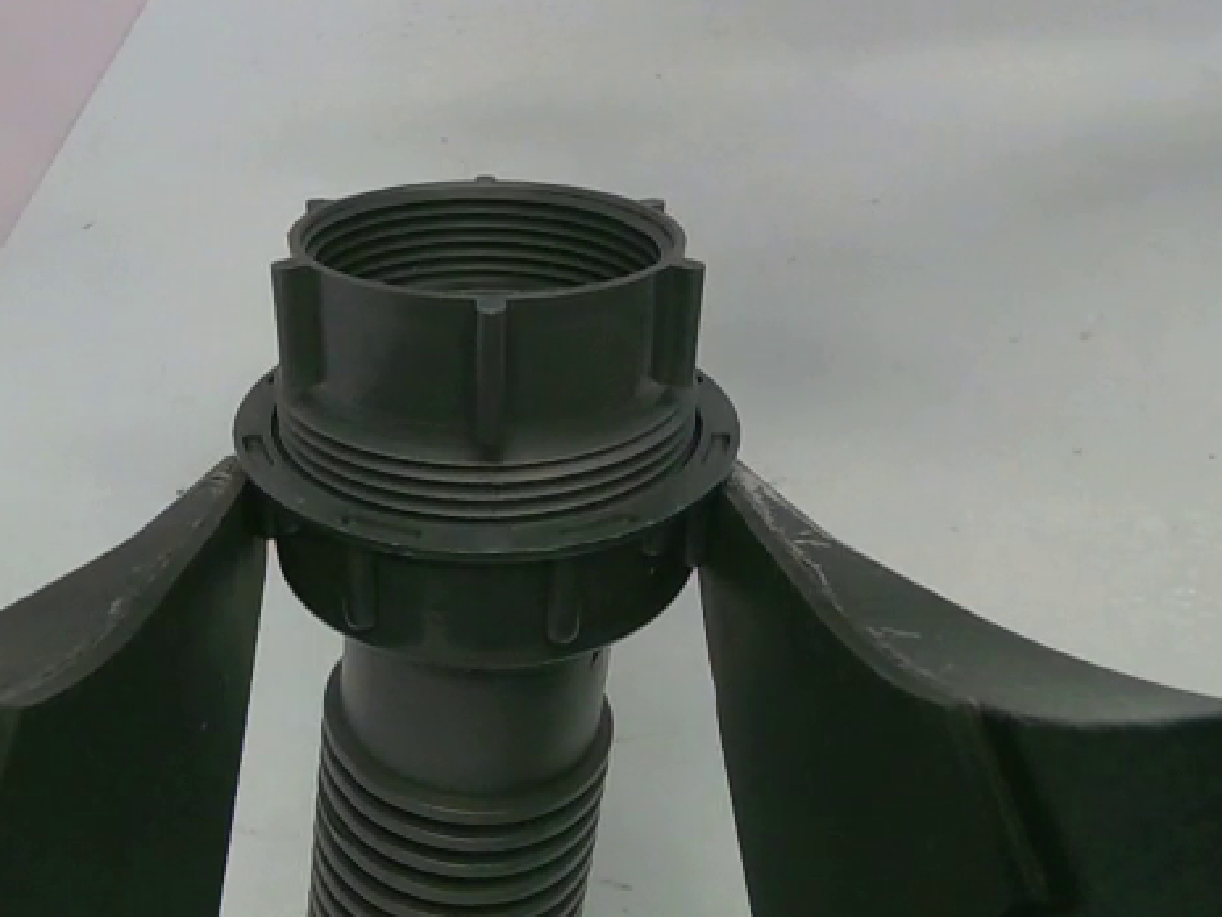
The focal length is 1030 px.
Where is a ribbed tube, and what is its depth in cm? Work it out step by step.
Pixel: (425, 878)
Edges: (317, 835), (593, 835)
Span in pixels = 593 - 317 = 276 px
Physical span ≈ 3.9 cm
Distance = focal length * physical span / span in pixels = 1030 * 3.9 / 276 = 14.6 cm
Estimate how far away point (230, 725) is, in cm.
12.3
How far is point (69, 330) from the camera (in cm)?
54.0
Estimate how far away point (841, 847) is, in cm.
8.7
